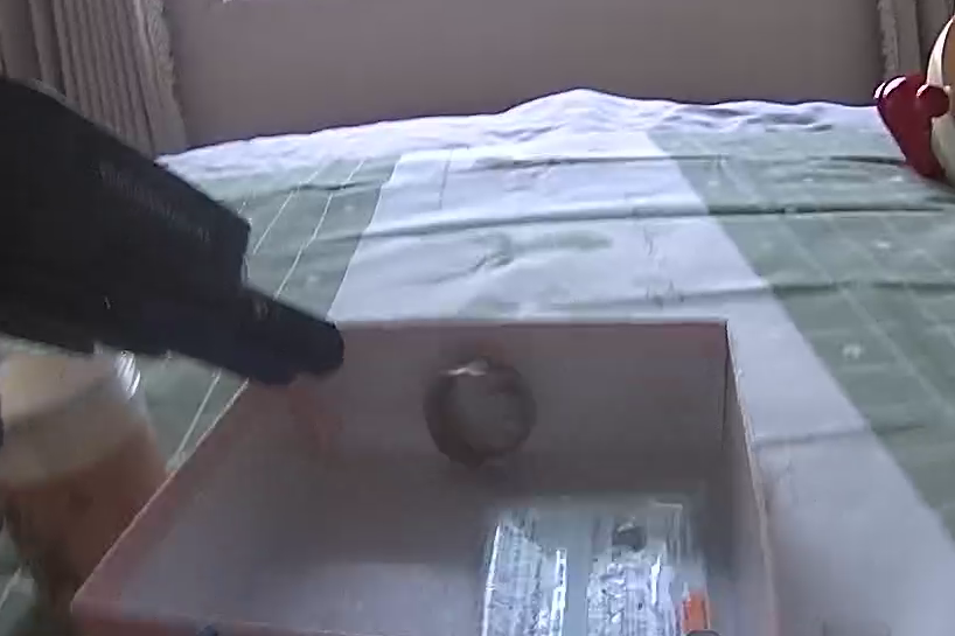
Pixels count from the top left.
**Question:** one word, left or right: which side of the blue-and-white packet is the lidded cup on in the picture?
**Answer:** left

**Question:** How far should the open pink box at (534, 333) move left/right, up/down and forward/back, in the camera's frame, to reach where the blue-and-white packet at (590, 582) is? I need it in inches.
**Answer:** right 0.6; down 3.9; back 2.0

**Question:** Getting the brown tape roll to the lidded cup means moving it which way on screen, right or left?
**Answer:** left

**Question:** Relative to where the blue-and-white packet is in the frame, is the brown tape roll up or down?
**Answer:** up

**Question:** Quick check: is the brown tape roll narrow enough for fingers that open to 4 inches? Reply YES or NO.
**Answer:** YES

